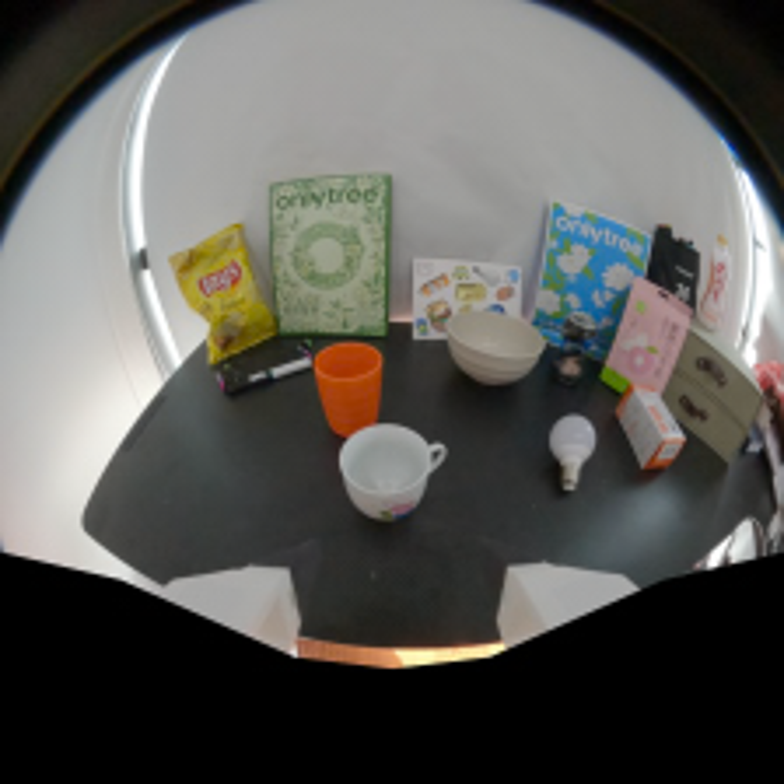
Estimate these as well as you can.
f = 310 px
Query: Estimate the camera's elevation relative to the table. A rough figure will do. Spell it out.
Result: Twenty-six centimetres
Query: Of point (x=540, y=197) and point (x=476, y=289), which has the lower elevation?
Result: Point (x=476, y=289)
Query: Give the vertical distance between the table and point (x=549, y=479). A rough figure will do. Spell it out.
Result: Zero centimetres
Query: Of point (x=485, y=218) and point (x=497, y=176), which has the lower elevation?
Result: Point (x=485, y=218)
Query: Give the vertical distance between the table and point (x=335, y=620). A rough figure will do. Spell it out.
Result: Zero centimetres
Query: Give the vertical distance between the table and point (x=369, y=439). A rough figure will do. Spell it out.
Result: Six centimetres
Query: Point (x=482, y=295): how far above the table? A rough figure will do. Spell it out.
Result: Eight centimetres
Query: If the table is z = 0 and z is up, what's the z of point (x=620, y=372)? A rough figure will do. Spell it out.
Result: Three centimetres
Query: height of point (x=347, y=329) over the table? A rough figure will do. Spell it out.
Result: Two centimetres
